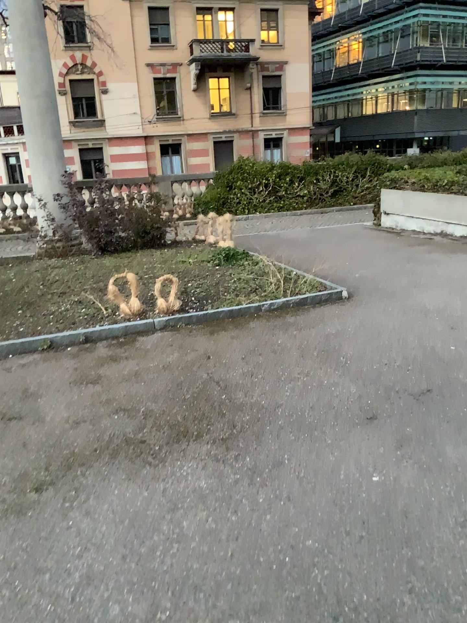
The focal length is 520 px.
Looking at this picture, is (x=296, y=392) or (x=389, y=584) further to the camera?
(x=296, y=392)

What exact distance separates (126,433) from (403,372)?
1.72 m

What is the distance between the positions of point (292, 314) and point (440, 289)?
1.44 meters

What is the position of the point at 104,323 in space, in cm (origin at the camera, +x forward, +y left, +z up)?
(433, 107, -16)

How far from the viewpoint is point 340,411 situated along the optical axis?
9.28ft

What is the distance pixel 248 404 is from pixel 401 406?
851mm

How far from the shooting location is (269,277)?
4.72m

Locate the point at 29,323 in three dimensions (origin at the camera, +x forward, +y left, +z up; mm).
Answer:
(4461, 1757, -164)

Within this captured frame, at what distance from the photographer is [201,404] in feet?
9.95

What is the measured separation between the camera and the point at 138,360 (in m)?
3.70

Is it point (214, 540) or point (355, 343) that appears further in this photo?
point (355, 343)

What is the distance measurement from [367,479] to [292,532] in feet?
1.53

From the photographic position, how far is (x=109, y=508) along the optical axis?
2.20 meters

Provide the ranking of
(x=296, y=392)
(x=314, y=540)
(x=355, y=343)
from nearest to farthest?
(x=314, y=540), (x=296, y=392), (x=355, y=343)

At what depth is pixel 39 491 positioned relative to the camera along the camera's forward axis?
2.34 m

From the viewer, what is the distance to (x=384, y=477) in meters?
2.27

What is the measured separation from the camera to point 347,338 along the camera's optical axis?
3.81m

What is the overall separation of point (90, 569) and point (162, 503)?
403mm

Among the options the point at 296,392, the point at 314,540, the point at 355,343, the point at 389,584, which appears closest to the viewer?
the point at 389,584

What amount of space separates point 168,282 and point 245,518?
9.10ft

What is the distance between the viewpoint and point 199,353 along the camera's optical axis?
3.76 meters

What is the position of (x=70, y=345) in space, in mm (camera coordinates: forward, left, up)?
(4055, 1273, -321)

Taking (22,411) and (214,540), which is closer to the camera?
(214,540)
